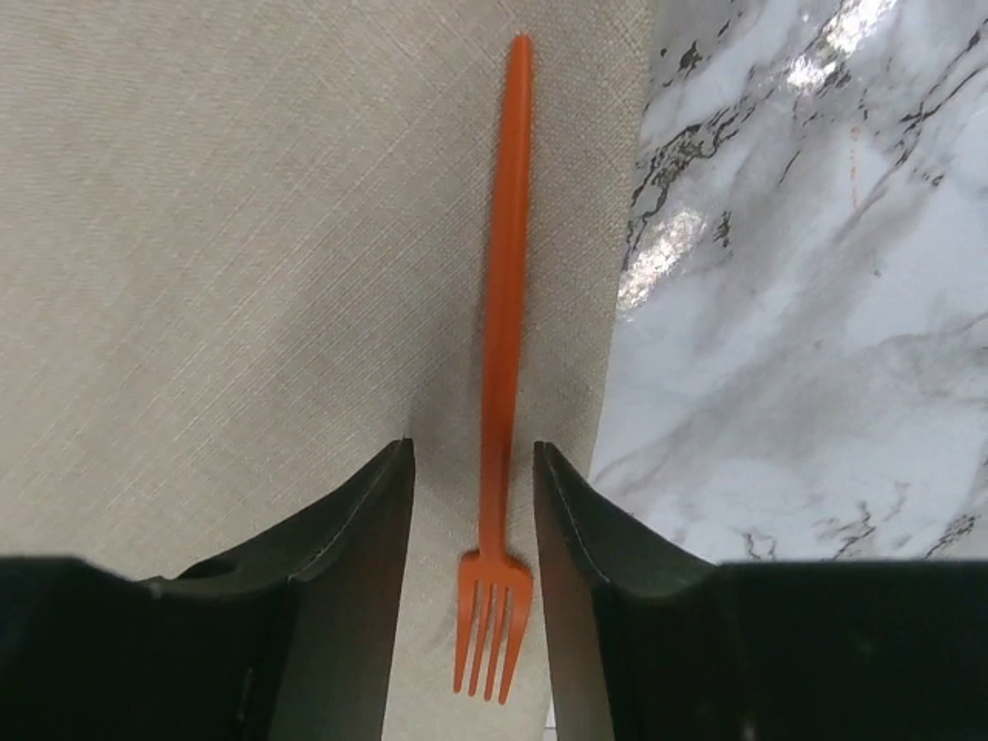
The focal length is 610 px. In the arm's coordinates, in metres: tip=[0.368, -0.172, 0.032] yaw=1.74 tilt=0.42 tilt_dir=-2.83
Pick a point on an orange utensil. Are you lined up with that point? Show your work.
Orange utensil: pixel (496, 582)
Going straight down, the gripper lands at: (474, 439)
Gap right in the image: about 0.005 m
Gap up in the image: about -0.050 m
Image right, in the arm's axes = (cos(yaw), sin(yaw)) = (cos(1.74), sin(1.74)) = (-0.168, 0.986)
Image up, in the arm's axes = (-sin(yaw), cos(yaw)) = (-0.986, -0.168)
Move = gap right * image right + gap up * image up = 0.005 * (-0.168, 0.986) + (-0.050) * (-0.986, -0.168) = (0.048, 0.013) m
Target = tip + move = (0.368, -0.172) + (0.048, 0.013) = (0.416, -0.159) m
Length of the move = sqrt(0.048^2 + 0.013^2) = 0.050 m
Lined up (within 0.02 m)? 0.050 >= 0.02, so no
